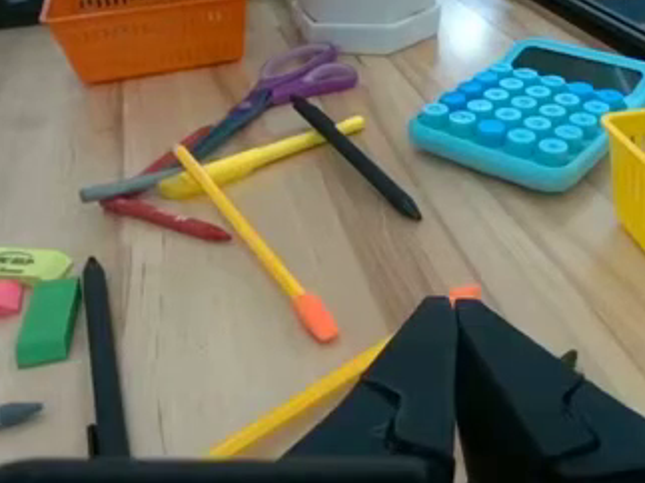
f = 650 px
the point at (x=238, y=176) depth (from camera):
15.5 inches
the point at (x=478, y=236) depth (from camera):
12.9 inches
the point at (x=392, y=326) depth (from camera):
11.2 inches
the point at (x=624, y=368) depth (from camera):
10.0 inches
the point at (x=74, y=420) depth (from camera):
10.4 inches
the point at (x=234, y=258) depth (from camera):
13.1 inches
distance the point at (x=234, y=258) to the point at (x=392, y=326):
3.7 inches
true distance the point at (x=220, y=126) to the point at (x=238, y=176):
2.3 inches
